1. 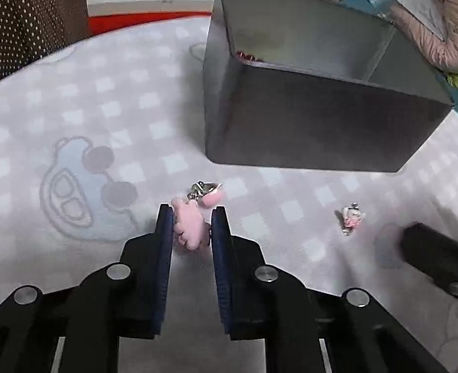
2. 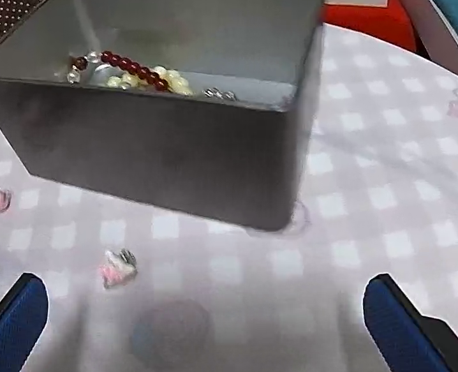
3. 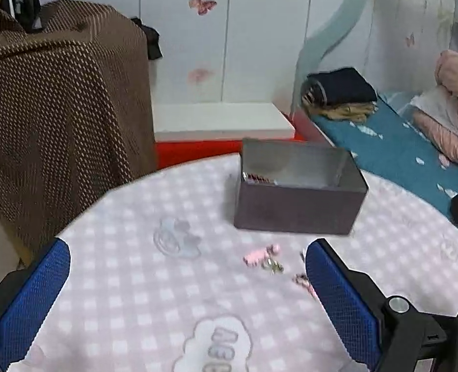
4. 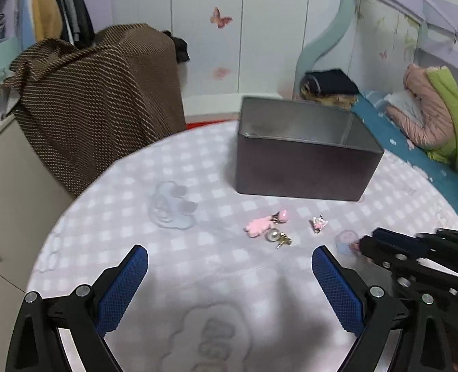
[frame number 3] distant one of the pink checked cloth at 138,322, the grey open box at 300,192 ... the grey open box
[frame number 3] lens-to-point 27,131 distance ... 0.601 m
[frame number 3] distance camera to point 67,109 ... 0.570 m
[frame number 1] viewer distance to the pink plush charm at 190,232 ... 0.132 m
